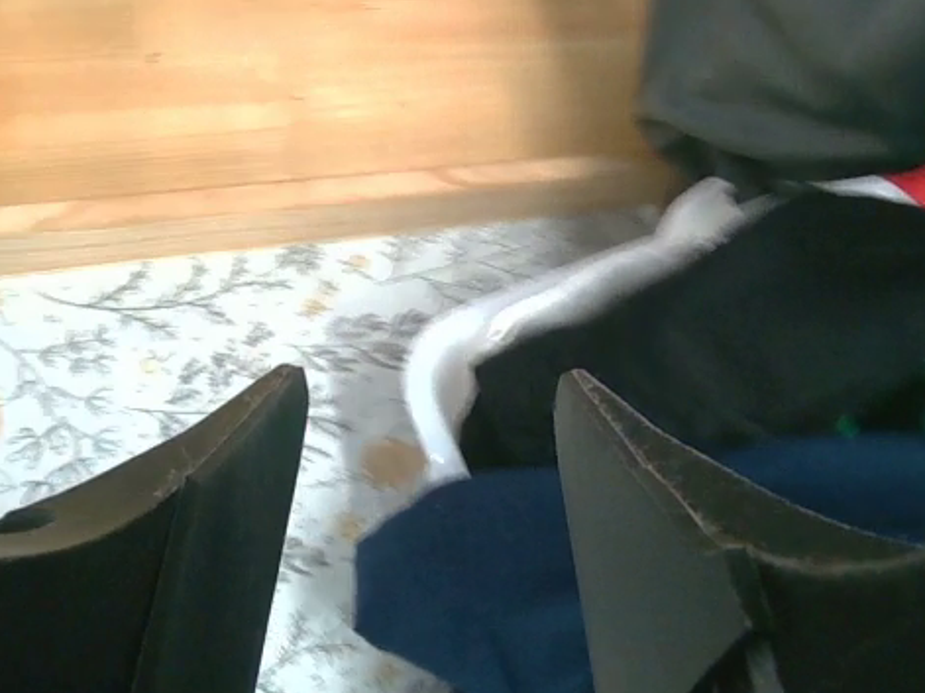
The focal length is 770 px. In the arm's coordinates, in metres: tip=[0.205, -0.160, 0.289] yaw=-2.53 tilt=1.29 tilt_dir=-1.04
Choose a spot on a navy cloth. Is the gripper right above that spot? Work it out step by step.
Navy cloth: pixel (468, 595)
Spot straight below the gripper: (288, 524)
Gap right in the image ≈ 0.055 m
Gap up in the image ≈ -0.037 m
Image right, in the arm's axes = (cos(yaw), sin(yaw)) = (cos(-2.53), sin(-2.53)) = (-0.819, -0.574)
Image up, in the arm's axes = (-sin(yaw), cos(yaw)) = (0.574, -0.819)
Move = gap right × image right + gap up × image up = 0.055 × (-0.819, -0.574) + (-0.037) × (0.574, -0.819) = (-0.066, -0.001) m
Goal = tip + move = (0.205, -0.160) + (-0.066, -0.001) = (0.139, -0.161) m
Distance to move = √((-0.066)² + (-0.001)²) = 0.066 m
Lined up (within 0.02 m)? 0.066 ≥ 0.02, so no
